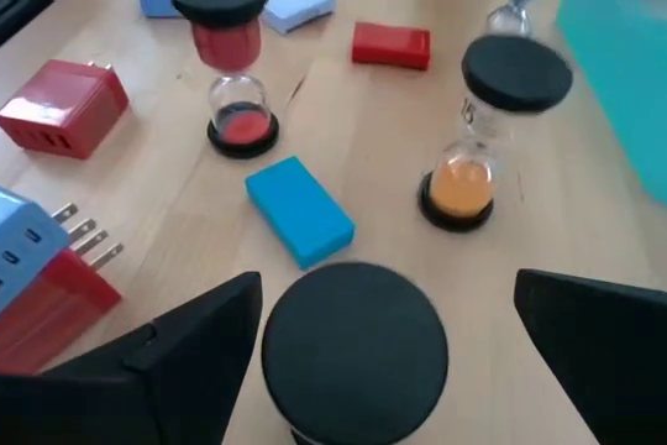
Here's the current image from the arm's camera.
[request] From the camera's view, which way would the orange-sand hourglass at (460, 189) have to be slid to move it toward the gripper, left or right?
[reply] left
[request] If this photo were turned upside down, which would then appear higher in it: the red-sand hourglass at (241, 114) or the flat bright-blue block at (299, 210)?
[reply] the flat bright-blue block
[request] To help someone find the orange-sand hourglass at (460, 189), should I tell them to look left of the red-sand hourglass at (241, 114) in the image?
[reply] no
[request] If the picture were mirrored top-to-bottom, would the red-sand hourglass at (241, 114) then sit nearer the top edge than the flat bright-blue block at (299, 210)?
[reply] no
